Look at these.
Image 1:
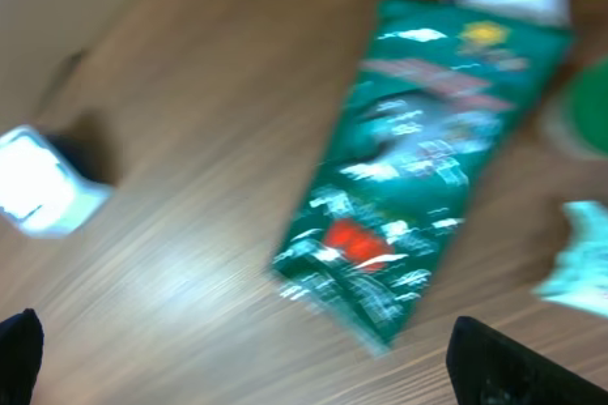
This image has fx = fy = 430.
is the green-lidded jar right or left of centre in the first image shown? Right.
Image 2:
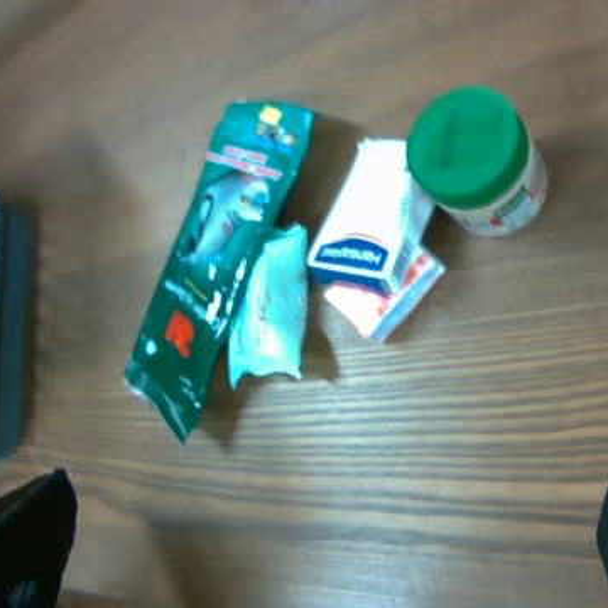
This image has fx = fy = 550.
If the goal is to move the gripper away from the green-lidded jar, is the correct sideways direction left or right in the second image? Left.
